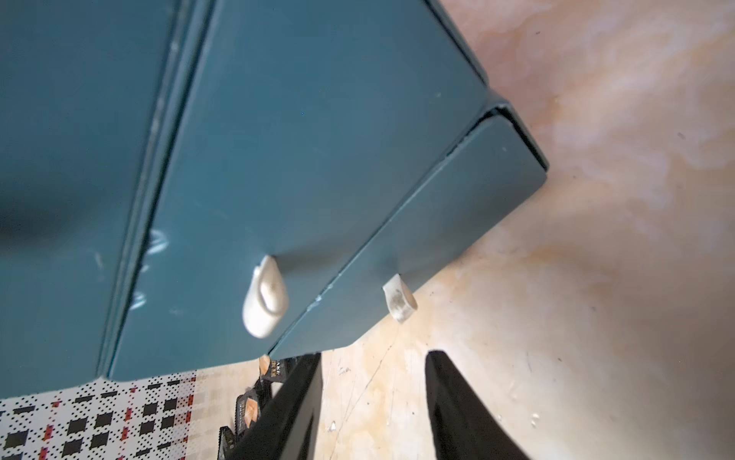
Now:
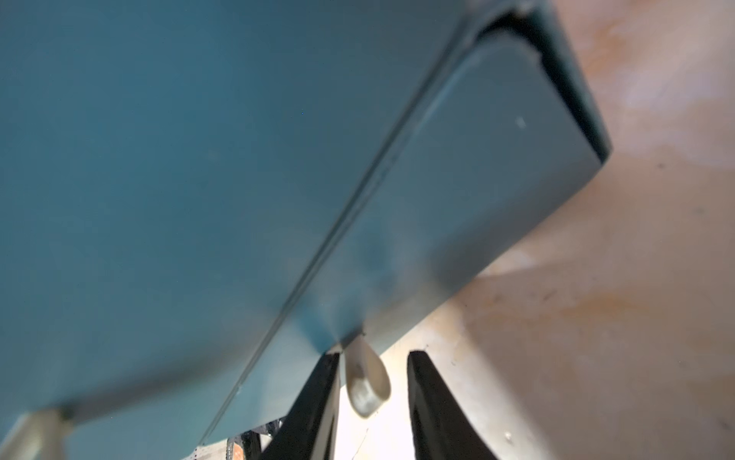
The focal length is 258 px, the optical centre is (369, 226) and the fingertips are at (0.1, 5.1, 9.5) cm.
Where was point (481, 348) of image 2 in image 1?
[470, 287]
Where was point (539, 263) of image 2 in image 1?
[509, 232]
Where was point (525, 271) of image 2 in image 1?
[501, 237]
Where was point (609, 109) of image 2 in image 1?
[548, 141]
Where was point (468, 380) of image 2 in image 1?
[460, 310]
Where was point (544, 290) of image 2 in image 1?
[511, 248]
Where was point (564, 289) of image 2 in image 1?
[522, 246]
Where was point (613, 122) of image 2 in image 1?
[549, 149]
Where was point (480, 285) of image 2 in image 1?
[472, 248]
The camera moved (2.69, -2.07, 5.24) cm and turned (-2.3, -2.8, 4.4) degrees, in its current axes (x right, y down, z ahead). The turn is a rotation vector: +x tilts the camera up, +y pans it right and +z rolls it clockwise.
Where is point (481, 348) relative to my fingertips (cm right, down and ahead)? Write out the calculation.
Match in image 1: (470, 287)
Lens distortion: small
Without the rotation = (470, 287) rotated by (2.3, 2.8, -4.4) degrees = (488, 269)
Disparity in y = 269 − 348 = -79 px
Pixels from centre = 269 − 226 = 43 px
Depth = (focal length × move down − pixels from centre × move ahead) ÷ disparity = (258 × (-2.07) − 43 × 5.24) ÷ (-79) = (-534.06 − 225.32) ÷ (-79) = -759.38 ÷ (-79) = 9.6 cm
Right of the camera ≈ 4.2 cm
Down from the camera ≈ 4.2 cm
From the fingertips = (right, down, depth) − fingertips = (4.2, 4.2, 9.6) − (0.1, 5.1, 9.5) = (4.1, -0.9, 0.1) cm
Is that point where the fingertips would close? maybe
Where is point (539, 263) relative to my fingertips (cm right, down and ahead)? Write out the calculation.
Match in image 1: (509, 232)
Lens distortion: small
Without the rotation = (509, 232) rotated by (2.3, 2.8, -4.4) degrees = (526, 210)
Disparity in y = 210 − 263 = -53 px
Pixels from centre = 210 − 226 = -16 px
Depth = (focal length × move down − pixels from centre × move ahead) ÷ disparity = (258 × (-2.07) − (-16) × 5.24) ÷ (-53) = (-534.06 − (-83.84)) ÷ (-53) = -450.22 ÷ (-53) = 8.5 cm
Right of the camera = (x − centre x) × depth ÷ focal length = (539 − 369) × 8.5 ÷ 258 = 5.6 cm
Down from the camera = (y − centre y) × depth ÷ focal length = (263 − 226) × 8.5 ÷ 258 = 1.2 cm
From the fingertips = (right, down, depth) − fingertips = (5.6, 1.2, 8.5) − (0.1, 5.1, 9.5) = (5.5, -3.9, -1.0) cm
Is that point where the fingertips would close? no
